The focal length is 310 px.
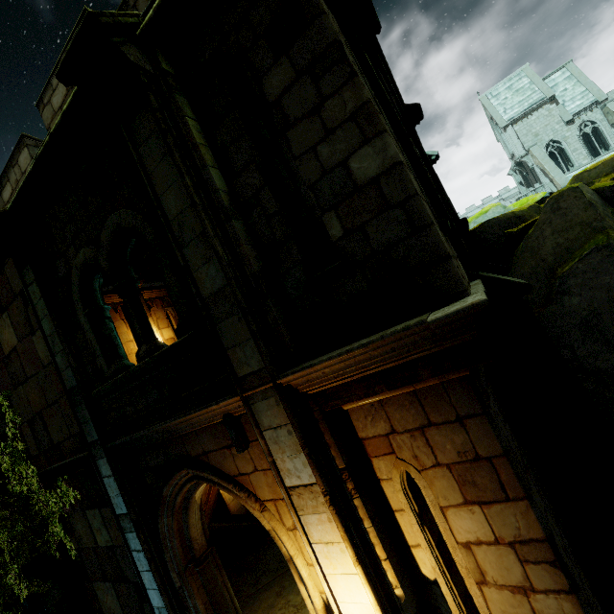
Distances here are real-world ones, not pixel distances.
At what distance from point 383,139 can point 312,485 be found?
3.42m

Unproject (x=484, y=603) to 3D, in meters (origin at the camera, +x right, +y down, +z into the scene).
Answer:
(1.71, 2.84, 2.94)

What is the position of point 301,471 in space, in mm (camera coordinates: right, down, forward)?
(-55, 1720, 3209)

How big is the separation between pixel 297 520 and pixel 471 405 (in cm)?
218

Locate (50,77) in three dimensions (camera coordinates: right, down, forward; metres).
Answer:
(-5.72, -5.12, 6.84)

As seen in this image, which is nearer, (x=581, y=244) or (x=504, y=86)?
(x=581, y=244)

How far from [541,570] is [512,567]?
0.22 m

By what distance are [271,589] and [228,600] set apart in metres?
3.79

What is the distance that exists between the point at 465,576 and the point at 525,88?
49.6 meters

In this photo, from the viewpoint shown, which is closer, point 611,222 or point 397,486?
point 397,486

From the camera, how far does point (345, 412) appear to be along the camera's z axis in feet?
11.0

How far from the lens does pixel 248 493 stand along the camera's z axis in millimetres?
3824

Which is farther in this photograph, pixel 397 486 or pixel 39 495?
pixel 39 495

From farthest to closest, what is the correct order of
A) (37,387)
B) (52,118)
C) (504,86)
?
(504,86) → (52,118) → (37,387)

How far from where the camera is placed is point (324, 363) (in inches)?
113

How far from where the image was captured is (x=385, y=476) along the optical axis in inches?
127

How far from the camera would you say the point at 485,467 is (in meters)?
2.77

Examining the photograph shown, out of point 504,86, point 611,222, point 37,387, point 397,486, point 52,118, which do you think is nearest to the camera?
point 397,486

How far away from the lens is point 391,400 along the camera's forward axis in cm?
308

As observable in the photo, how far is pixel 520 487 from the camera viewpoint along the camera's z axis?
2.66 m

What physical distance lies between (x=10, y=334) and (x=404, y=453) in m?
8.29

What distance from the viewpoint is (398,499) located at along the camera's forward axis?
3209 millimetres

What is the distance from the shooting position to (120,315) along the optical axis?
12383 millimetres
